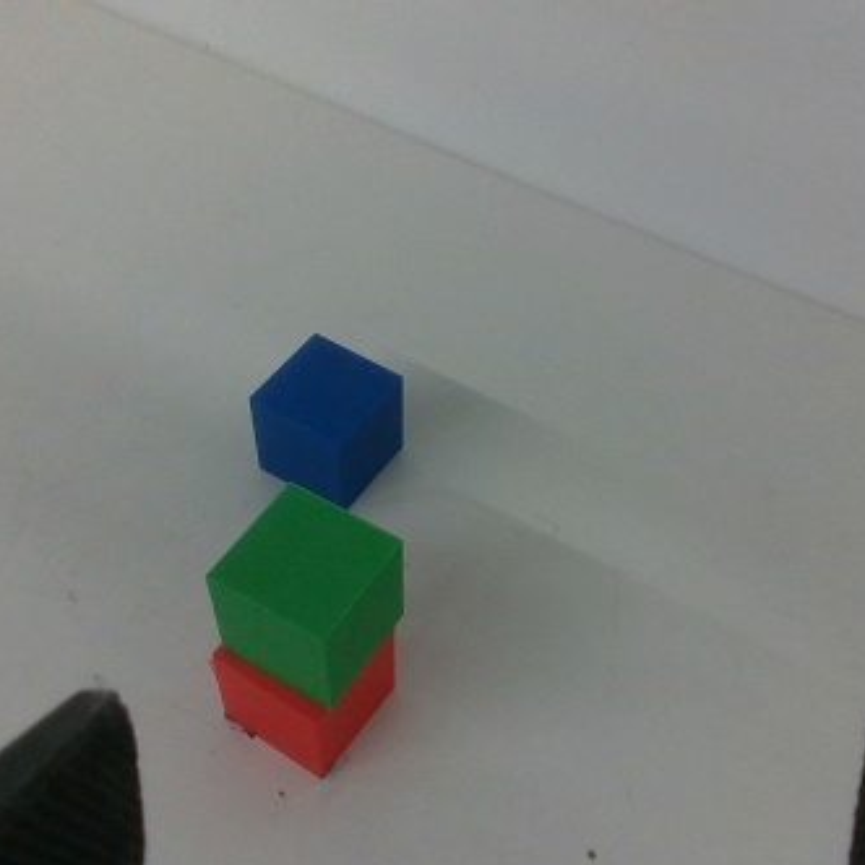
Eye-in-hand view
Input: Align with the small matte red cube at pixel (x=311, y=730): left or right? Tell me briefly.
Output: Left, no doubt.
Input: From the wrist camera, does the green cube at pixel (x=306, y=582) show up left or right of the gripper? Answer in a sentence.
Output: I'd say left.
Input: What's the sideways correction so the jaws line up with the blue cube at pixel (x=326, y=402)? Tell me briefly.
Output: For the blue cube at pixel (x=326, y=402): 2.2 inches left.
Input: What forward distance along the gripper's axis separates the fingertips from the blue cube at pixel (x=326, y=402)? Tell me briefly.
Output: 15.9 inches along the approach axis.
